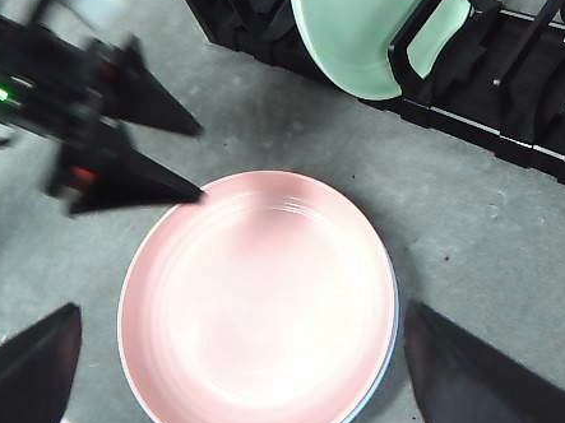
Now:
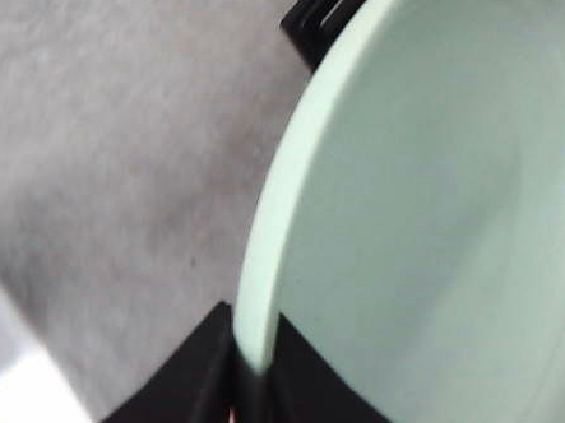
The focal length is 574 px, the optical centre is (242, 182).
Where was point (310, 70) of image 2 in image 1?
[208, 39]
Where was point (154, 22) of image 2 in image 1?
[73, 23]
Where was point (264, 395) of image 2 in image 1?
on the gripper
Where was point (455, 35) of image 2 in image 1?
out of view
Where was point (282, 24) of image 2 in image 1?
out of view
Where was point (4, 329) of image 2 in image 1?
out of view
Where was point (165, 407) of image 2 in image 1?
on the gripper
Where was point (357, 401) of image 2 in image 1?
on the gripper
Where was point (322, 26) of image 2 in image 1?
out of view
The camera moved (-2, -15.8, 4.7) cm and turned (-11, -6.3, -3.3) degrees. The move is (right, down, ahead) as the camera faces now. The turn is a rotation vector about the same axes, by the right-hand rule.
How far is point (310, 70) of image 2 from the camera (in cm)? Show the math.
In image 1: (208, 39)
Lens distortion: small
Corrected for the turn = (208, 39) rotated by (11, 6.3, 3.3) degrees = (283, -86)
Parallax in y = -86 − 70 = -156 px
Pixels from centre = -86 − 182 = -268 px
Depth = (focal length × move down − pixels from centre × move ahead) ÷ parallax = (574 × (-15.8) − (-268) × 4.7) ÷ (-156) = (-9069.2 − (-1259.6)) ÷ (-156) = -7809.6 ÷ (-156) = 50.1 cm
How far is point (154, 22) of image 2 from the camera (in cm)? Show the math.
In image 1: (73, 23)
Lens distortion: small
Corrected for the turn = (73, 23) rotated by (11, 6.3, 3.3) degrees = (143, -106)
Parallax in y = -106 − 22 = -128 px
Pixels from centre = -106 − 182 = -288 px
Depth = (focal length × move down − pixels from centre × move ahead) ÷ parallax = (574 × (-15.8) − (-288) × 4.7) ÷ (-128) = (-9069.2 − (-1353.6)) ÷ (-128) = -7715.6 ÷ (-128) = 60.3 cm
